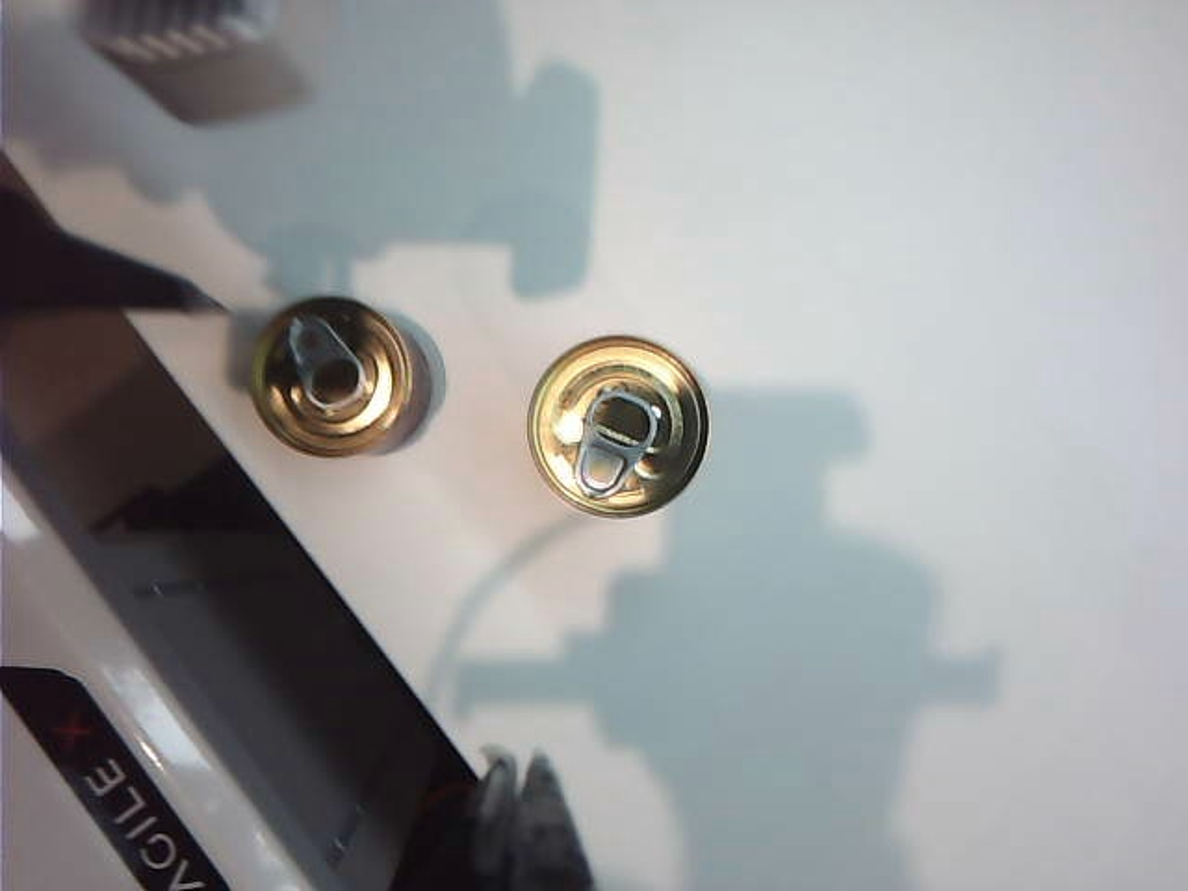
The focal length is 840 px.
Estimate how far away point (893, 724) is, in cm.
31.7
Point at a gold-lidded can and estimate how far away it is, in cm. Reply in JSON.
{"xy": [617, 413], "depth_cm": 25.0}
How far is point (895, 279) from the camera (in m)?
0.316
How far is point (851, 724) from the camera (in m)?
0.317
